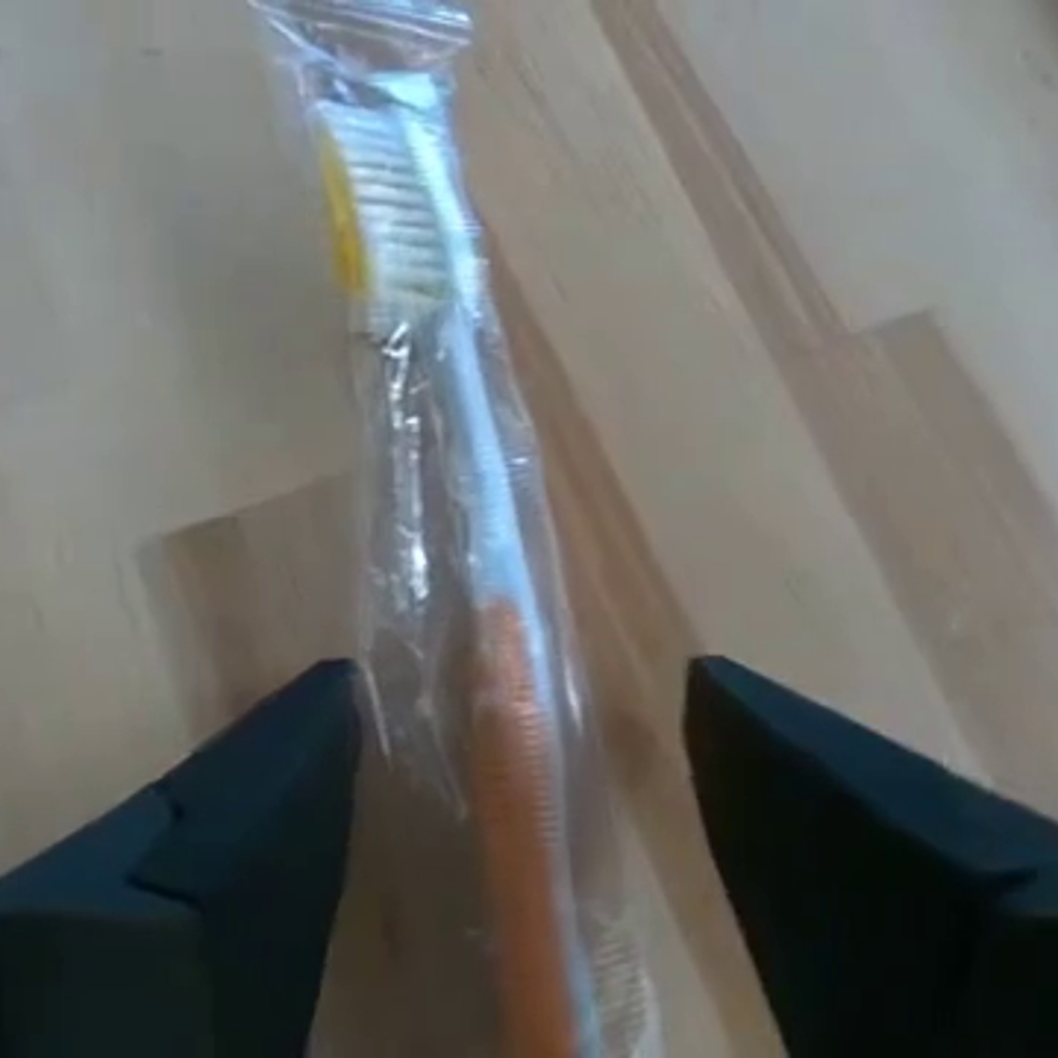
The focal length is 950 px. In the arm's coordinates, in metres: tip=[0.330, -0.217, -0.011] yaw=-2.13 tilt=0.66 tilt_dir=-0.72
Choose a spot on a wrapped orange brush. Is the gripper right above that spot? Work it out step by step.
Wrapped orange brush: at (471, 648)
Where the gripper would land: (538, 686)
Gap right in the picture: about -0.009 m
Gap up in the picture: about 0.003 m
Picture right, in the arm's axes = (cos(yaw), sin(yaw)) = (cos(-2.13), sin(-2.13)) = (-0.531, -0.848)
Picture up, in the arm's axes = (-sin(yaw), cos(yaw)) = (0.848, -0.531)
Move = gap right * picture right + gap up * picture up = -0.009 * (-0.531, -0.848) + 0.003 * (0.848, -0.531) = (0.007, 0.006) m
Target = tip + move = (0.330, -0.217) + (0.007, 0.006) = (0.337, -0.211) m
Length of the move = sqrt(0.007^2 + 0.006^2) = 0.009 m
Lined up (within 0.02 m)? 0.009 < 0.02, so yes
